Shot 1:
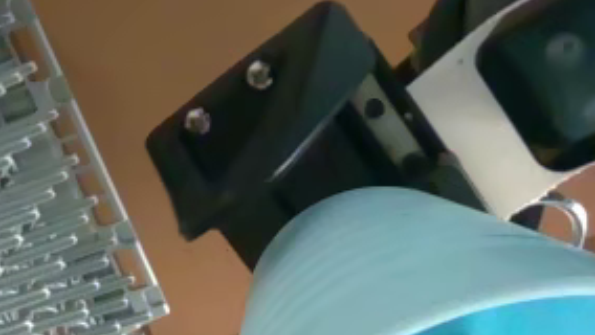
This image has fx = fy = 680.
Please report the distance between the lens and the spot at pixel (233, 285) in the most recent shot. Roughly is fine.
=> approximately 106 cm
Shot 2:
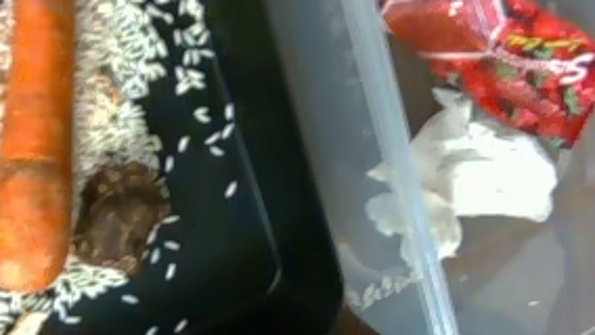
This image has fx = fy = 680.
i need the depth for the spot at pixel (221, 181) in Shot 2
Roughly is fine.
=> approximately 29 cm
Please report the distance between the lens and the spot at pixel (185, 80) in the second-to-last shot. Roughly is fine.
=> approximately 97 cm
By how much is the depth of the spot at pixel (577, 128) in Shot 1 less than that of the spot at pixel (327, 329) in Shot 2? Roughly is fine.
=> 9 cm
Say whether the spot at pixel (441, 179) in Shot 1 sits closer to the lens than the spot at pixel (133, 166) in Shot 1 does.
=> yep
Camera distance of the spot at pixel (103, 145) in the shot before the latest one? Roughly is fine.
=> approximately 98 cm
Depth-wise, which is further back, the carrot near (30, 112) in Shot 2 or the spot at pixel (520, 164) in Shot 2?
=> the spot at pixel (520, 164) in Shot 2
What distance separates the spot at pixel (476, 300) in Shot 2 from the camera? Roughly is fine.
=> approximately 35 cm
